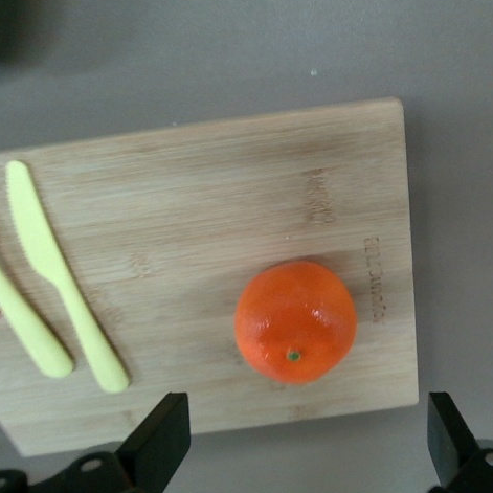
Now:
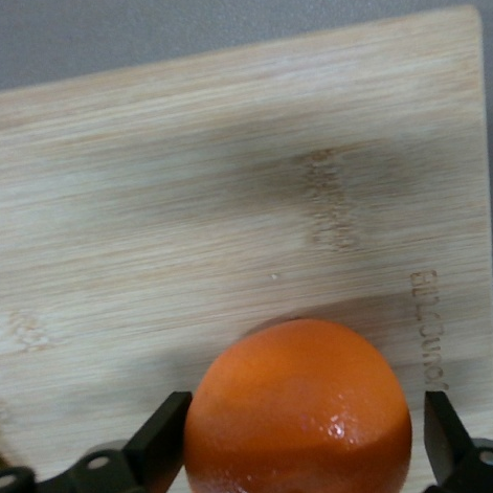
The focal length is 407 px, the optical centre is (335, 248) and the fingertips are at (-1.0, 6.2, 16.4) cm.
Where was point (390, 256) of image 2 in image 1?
[353, 228]
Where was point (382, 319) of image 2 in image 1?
[347, 265]
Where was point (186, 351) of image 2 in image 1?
[232, 280]
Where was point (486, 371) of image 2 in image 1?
[408, 298]
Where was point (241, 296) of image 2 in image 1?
[267, 248]
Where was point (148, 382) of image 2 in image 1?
[207, 299]
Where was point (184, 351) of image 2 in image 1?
[231, 280]
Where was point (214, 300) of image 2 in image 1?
[251, 250]
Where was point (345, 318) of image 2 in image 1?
[326, 263]
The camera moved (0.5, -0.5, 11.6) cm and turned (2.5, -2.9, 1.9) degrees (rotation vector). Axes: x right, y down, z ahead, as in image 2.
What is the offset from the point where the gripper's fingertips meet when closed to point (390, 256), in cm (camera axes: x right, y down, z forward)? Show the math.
In image 1: (353, 228)
Lens distortion: small
Corrected for the turn = (353, 228) rotated by (-2.5, 2.9, -1.9) degrees = (373, 245)
Disparity in x = 373 - 390 = -17 px
Pixels from centre = 373 - 335 = 38 px
Depth = (focal length * move right - pixels from centre * move ahead) / disparity = (407 * 0.5 - 38 * 11.6) / (-17) = (203.5 - 440.8) / (-17) = -237.3 / (-17) = 14.0 cm
Right of the camera = (x - centre x) * depth / focal length = (390 - 335) * 14.0 / 407 = 1.9 cm
Down from the camera = (y - centre y) * depth / focal length = (256 - 248) * 14.0 / 407 = 0.3 cm
From the fingertips = (right, down, depth) - fingertips = (1.9, 0.3, 14.0) - (-1.0, 6.2, 16.4) = (2.9, -5.9, -2.4) cm
Is that point where the fingertips would close? no
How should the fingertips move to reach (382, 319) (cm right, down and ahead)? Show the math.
In image 1: (347, 265)
Lens distortion: small
Corrected for the turn = (347, 265) rotated by (-2.5, 2.9, -1.9) degrees = (369, 282)
Disparity in y = 282 - 319 = -37 px
Pixels from centre = 282 - 248 = 34 px
Depth = (focal length * move down - pixels from centre * move ahead) / disparity = (407 * (-0.5) - 34 * 11.6) / (-37) = (-203.5 - 394.4) / (-37) = -597.9 / (-37) = 16.2 cm
Right of the camera = (x - centre x) * depth / focal length = (382 - 335) * 16.2 / 407 = 1.9 cm
Down from the camera = (y - centre y) * depth / focal length = (319 - 248) * 16.2 / 407 = 2.8 cm
From the fingertips = (right, down, depth) - fingertips = (1.9, 2.8, 16.2) - (-1.0, 6.2, 16.4) = (2.9, -3.4, -0.2) cm
Is that point where the fingertips would close? no
